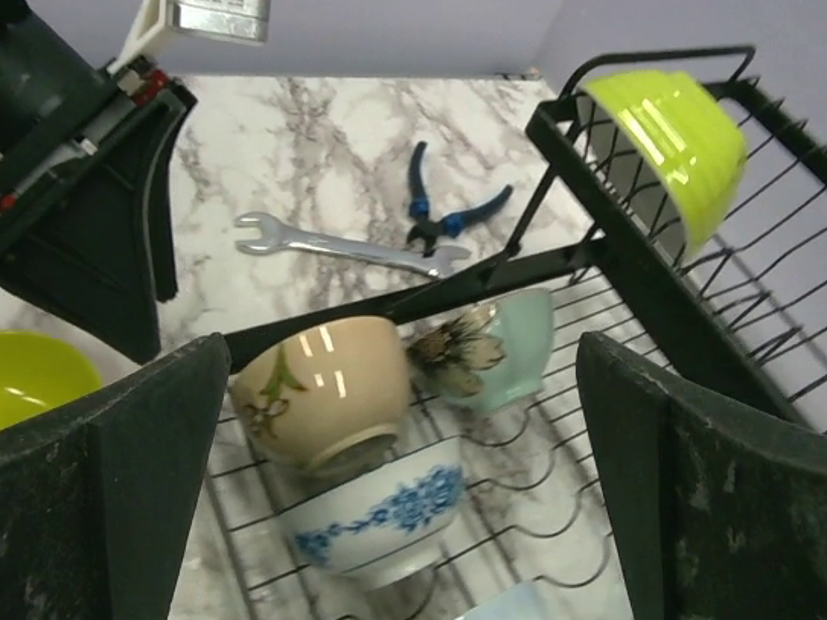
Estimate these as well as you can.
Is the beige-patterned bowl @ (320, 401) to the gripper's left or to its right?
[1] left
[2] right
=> [1]
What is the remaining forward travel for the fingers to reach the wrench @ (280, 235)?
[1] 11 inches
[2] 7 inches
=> [1]
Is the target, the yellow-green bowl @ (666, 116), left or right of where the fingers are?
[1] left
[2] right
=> [2]
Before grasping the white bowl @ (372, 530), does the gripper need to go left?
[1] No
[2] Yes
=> [2]
